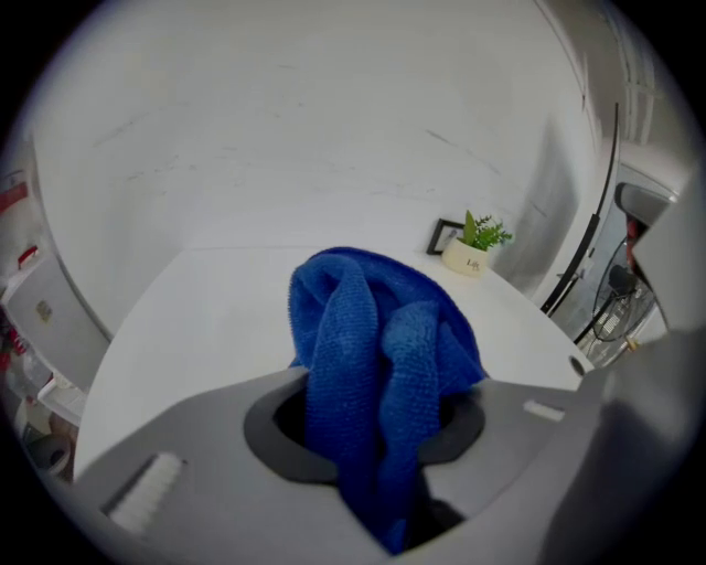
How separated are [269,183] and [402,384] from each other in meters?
0.366

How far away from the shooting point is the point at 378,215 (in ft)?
1.249

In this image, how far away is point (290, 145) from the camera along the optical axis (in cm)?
24.6

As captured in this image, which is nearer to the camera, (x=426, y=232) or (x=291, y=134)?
(x=291, y=134)

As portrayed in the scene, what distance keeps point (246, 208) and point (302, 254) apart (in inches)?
5.97

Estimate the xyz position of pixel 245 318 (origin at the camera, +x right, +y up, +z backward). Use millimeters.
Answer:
(-142, -48, -192)

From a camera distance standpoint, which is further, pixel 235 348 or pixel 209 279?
pixel 209 279

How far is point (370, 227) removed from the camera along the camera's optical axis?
391 millimetres

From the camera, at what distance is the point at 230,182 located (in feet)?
0.811

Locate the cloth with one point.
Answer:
(380,359)

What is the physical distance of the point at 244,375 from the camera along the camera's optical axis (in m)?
0.137

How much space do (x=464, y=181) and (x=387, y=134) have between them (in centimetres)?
27.2

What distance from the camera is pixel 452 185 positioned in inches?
15.19

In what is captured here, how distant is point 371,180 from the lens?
0.330 meters

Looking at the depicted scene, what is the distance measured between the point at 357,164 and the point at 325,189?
0.084 m

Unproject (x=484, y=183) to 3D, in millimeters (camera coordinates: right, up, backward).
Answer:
(415, 314, -407)

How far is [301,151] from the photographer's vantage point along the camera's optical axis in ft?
0.851

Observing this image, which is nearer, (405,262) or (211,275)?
(211,275)
